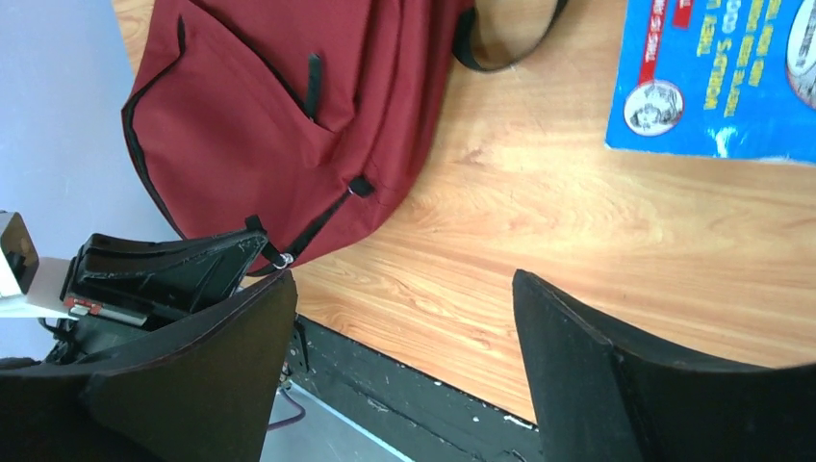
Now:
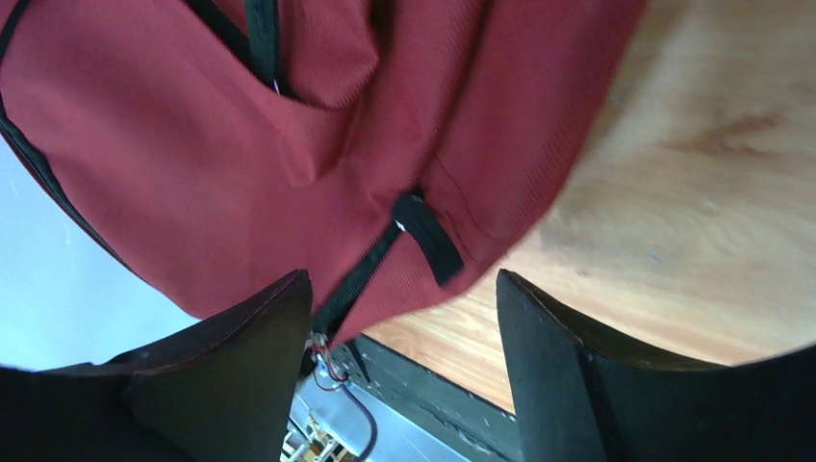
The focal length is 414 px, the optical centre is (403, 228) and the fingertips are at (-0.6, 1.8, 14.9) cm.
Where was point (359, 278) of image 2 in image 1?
[322, 221]
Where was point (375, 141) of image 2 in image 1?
[347, 151]
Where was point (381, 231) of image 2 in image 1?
[340, 195]
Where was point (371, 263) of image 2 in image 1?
[331, 212]
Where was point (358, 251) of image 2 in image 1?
[325, 206]
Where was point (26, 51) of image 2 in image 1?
[156, 95]
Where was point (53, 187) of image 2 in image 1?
[142, 170]
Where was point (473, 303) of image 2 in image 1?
[385, 266]
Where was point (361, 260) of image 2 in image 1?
[325, 211]
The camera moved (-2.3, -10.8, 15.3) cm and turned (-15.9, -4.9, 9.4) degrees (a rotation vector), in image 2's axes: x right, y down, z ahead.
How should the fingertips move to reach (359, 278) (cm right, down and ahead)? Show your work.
Same point in image 1: (322, 221)
Lens distortion: small
With the camera's turn undone = (322, 221) rotated by (15.9, 4.9, -9.4) degrees = (346, 115)
Parallax in y = 115 - 278 = -163 px
Pixels from centre = 115 - 228 = -113 px
Depth = (focal length * move down - pixels from centre * move ahead) / parallax = (414 * (-10.8) - (-113) * 15.3) / (-163) = (-4471.2 - (-1728.9)) / (-163) = -2742.3 / (-163) = 16.8 cm
Right of the camera = (x - centre x) * depth / focal length = (359 - 403) * 16.8 / 414 = -1.8 cm
Down from the camera = (y - centre y) * depth / focal length = (278 - 228) * 16.8 / 414 = 2.0 cm
Offset = (right, down, depth) - fingertips = (-1.8, 2.0, 16.8) - (-0.6, 1.8, 14.9) = (-1.2, 0.2, 1.9) cm
If I closed now, would that point be between the fingertips? maybe
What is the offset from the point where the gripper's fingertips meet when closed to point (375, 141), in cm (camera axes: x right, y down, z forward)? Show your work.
Same point in image 1: (347, 151)
Lens distortion: small
With the camera's turn undone = (347, 151) rotated by (15.9, 4.9, -9.4) degrees = (356, 33)
Parallax in y = 33 - 141 = -108 px
Pixels from centre = 33 - 228 = -195 px
Depth = (focal length * move down - pixels from centre * move ahead) / parallax = (414 * (-10.8) - (-195) * 15.3) / (-108) = (-4471.2 - (-2983.5)) / (-108) = -1487.7 / (-108) = 13.8 cm
Right of the camera = (x - centre x) * depth / focal length = (375 - 403) * 13.8 / 414 = -0.9 cm
Down from the camera = (y - centre y) * depth / focal length = (141 - 228) * 13.8 / 414 = -2.9 cm
Offset = (right, down, depth) - fingertips = (-0.9, -2.9, 13.8) - (-0.6, 1.8, 14.9) = (-0.3, -4.7, -1.1) cm
If I closed now, would that point be between the fingertips? no
